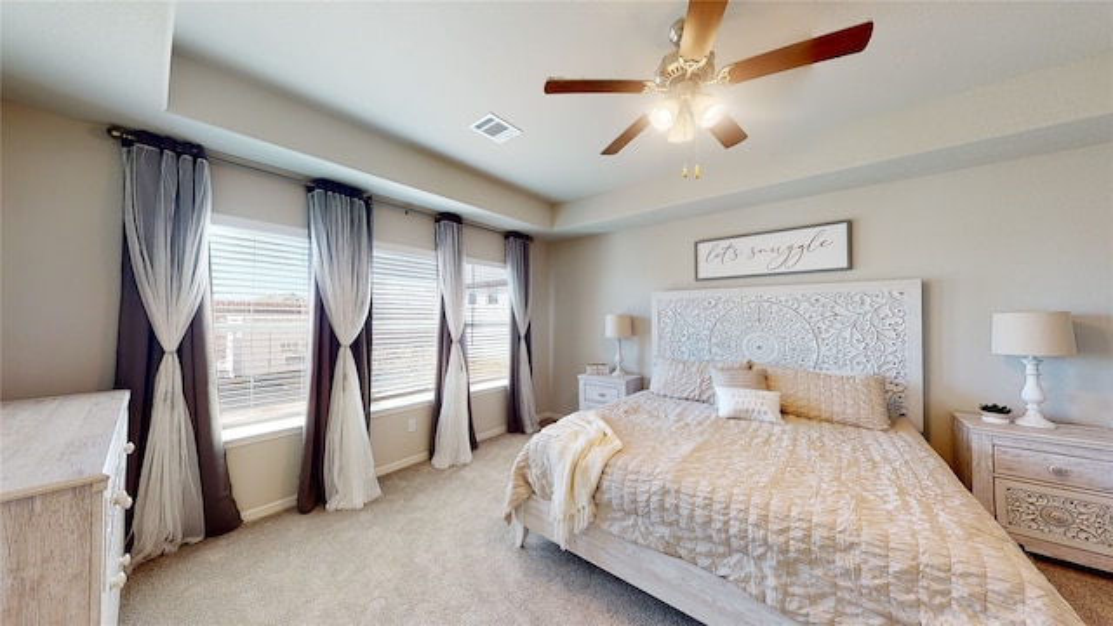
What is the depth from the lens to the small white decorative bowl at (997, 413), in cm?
221.5
